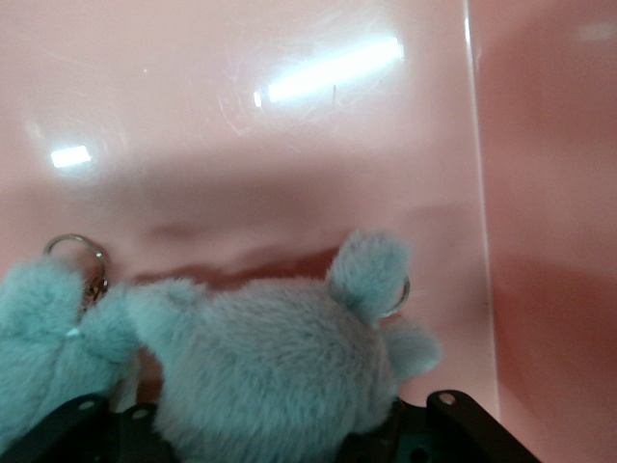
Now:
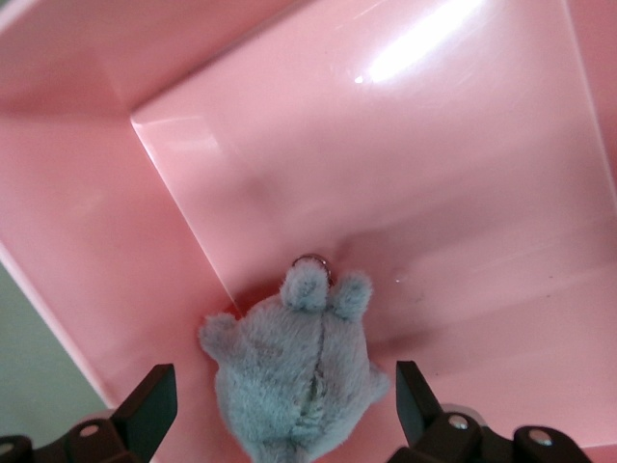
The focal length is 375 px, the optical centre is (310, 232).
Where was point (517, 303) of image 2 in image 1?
hidden
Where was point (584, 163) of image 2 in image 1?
[459, 175]
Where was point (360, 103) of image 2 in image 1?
[181, 18]
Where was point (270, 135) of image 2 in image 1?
[32, 33]
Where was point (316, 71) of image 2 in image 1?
out of view
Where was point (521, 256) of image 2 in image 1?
hidden
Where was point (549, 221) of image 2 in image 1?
[411, 244]
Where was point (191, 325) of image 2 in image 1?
out of view
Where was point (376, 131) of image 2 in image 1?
[200, 68]
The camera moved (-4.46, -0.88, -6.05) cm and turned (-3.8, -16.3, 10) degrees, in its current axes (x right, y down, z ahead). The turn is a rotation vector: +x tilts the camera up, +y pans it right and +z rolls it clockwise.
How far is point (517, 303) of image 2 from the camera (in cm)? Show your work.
Match in image 1: hidden, so can't triangulate
Estimated depth ≈ 20.8 cm
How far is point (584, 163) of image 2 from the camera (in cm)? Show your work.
Match in image 1: (459, 175)
Lens distortion: small
Without the rotation = (459, 175) rotated by (3.8, 16.3, -10) degrees = (588, 96)
Disparity in y = 96 - 163 = -67 px
Pixels from centre = 96 - 232 = -136 px
Depth = (focal length × move down - pixels from centre × move ahead) / disparity = (375 × (-0.88) - (-136) × (-6.05)) / (-67) = (-330 - 822.8) / (-67) = -1152.8 / (-67) = 17.2 cm
